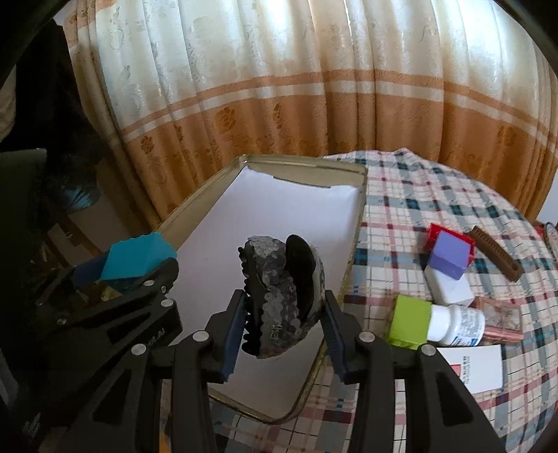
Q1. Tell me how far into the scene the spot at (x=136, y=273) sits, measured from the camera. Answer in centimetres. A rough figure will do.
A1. 13

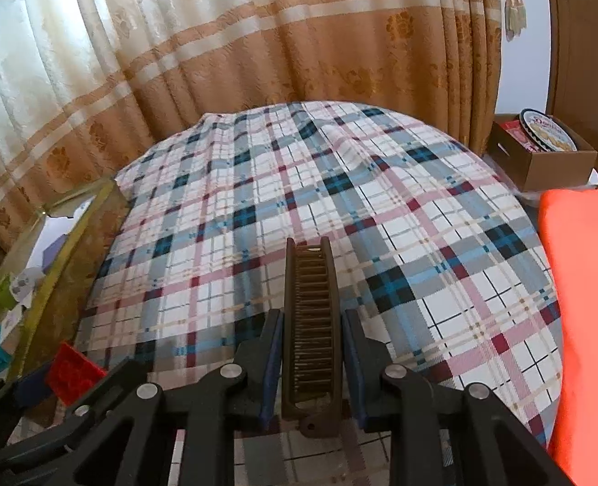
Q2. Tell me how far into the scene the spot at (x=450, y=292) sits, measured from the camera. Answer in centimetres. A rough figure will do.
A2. 13

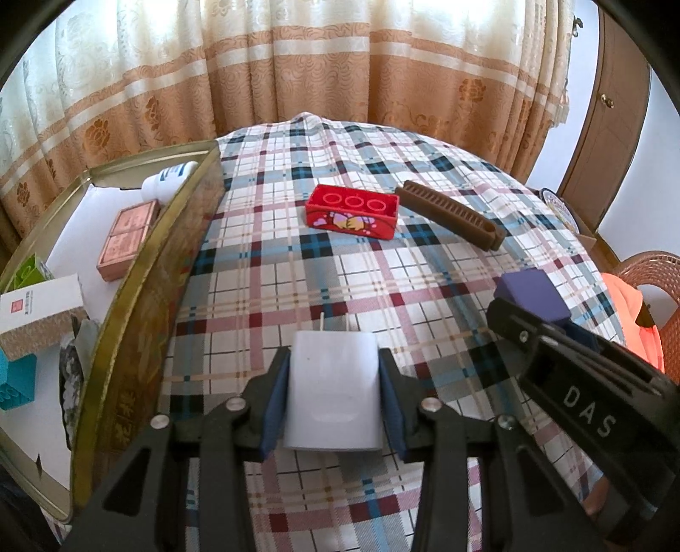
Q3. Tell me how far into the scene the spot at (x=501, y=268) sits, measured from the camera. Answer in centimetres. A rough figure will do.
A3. 17

